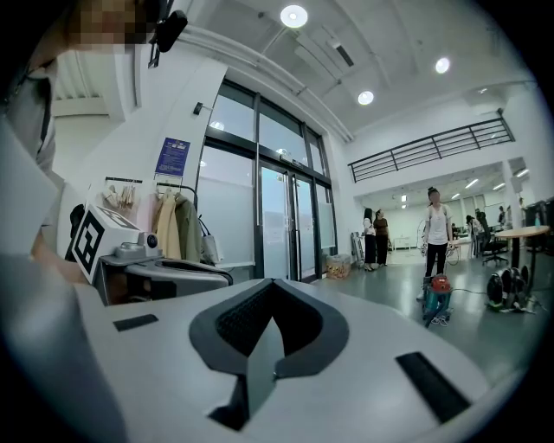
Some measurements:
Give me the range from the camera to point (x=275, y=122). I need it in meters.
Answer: About 2.887 m from the camera.
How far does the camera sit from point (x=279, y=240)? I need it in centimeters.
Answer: Maybe 238.8 cm.
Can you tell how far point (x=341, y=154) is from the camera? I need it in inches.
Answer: Its depth is about 173.9 in.
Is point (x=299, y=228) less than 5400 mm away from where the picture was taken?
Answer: yes
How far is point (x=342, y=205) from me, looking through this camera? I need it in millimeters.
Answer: Roughly 3629 mm.
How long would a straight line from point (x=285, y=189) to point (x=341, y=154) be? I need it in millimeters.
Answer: ~3450 mm
